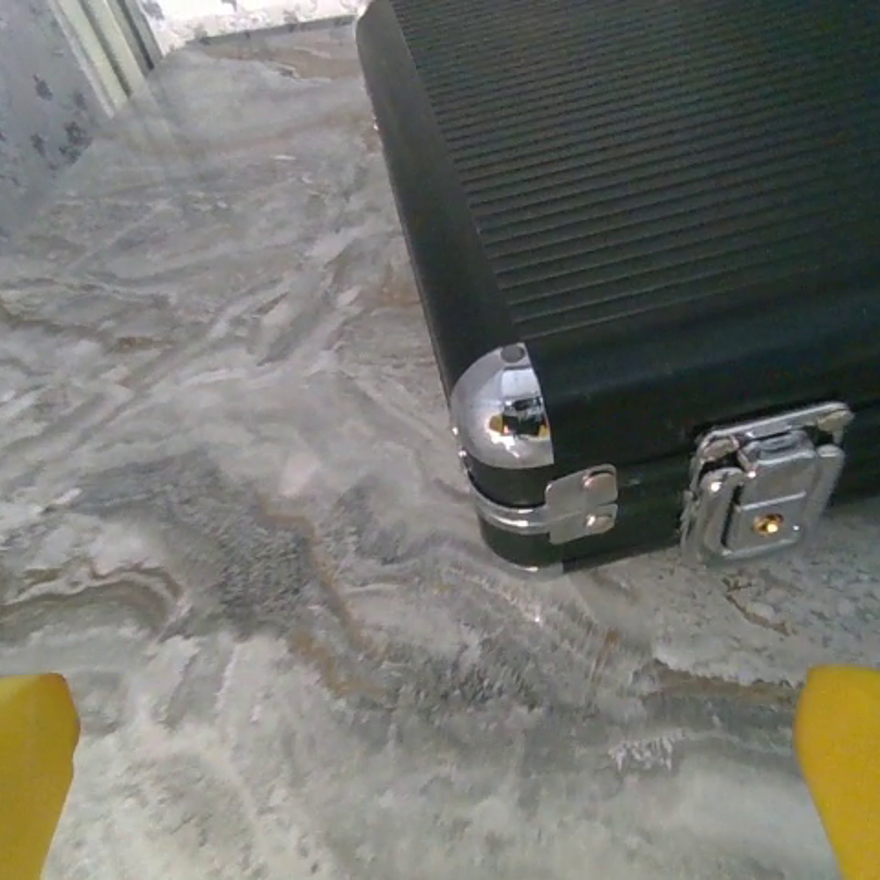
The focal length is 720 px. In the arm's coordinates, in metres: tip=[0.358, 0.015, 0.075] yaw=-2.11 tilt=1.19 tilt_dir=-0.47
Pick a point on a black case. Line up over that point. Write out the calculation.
Black case: at (701, 220)
Where the gripper would land: (482, 830)
Offset right in the picture ≈ 0.053 m
Offset up in the picture ≈ 0.084 m
Picture right, in the arm's axes = (cos(yaw), sin(yaw)) = (cos(-2.11), sin(-2.11)) = (-0.513, -0.858)
Picture up, in the arm's axes = (-sin(yaw), cos(yaw)) = (0.858, -0.513)
Move = offset right * picture right + offset up * picture up = 0.053 * (-0.513, -0.858) + 0.084 * (0.858, -0.513) = (0.045, -0.089) m
New position = tip + move = (0.358, 0.015) + (0.045, -0.089) = (0.403, -0.074) m
Length of the move = sqrt(0.045^2 + (-0.089)^2) = 0.100 m
Lined up already (within 0.02 m)? 0.100 >= 0.02, so no
